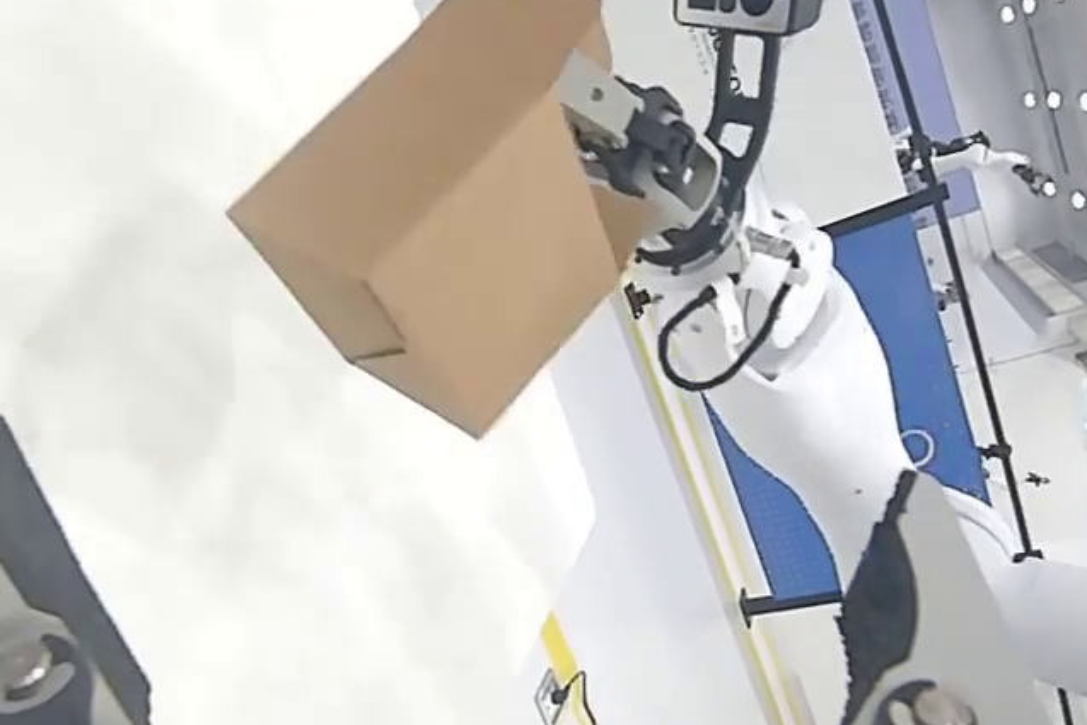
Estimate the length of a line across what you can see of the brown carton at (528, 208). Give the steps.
Actual size ≈ 10.9 cm
Edges: (384, 61), (610, 293)
Size in the image = √((610 - 384)² + (293 - 61)²) = 324 px
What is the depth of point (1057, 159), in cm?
596.9
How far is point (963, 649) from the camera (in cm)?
9.3
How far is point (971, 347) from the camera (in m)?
2.999
